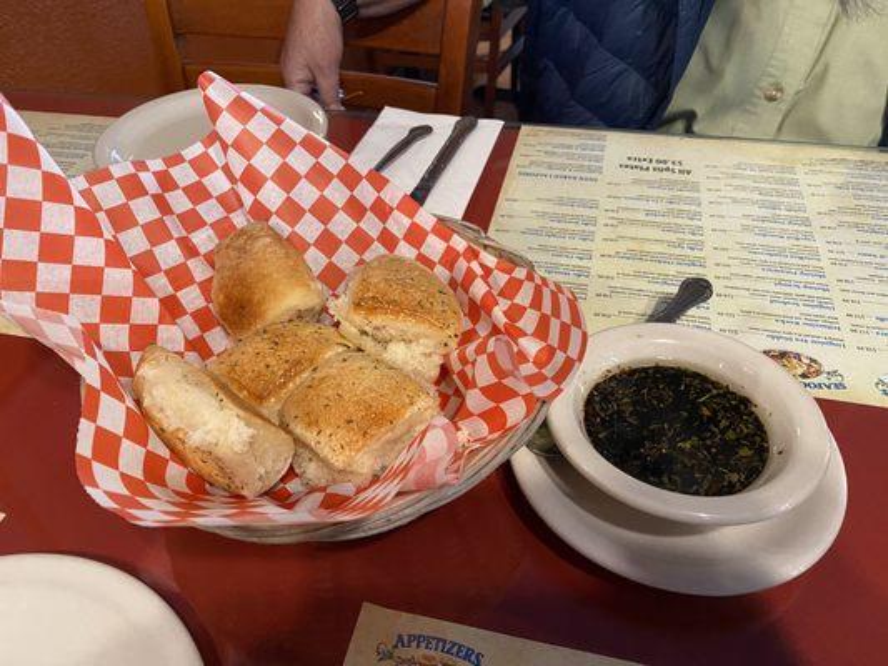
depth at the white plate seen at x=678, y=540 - 0.40 m
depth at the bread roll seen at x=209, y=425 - 0.41 m
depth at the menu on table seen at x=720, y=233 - 0.61 m
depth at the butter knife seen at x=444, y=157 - 0.65 m
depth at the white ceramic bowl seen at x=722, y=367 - 0.44 m
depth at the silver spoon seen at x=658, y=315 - 0.53 m
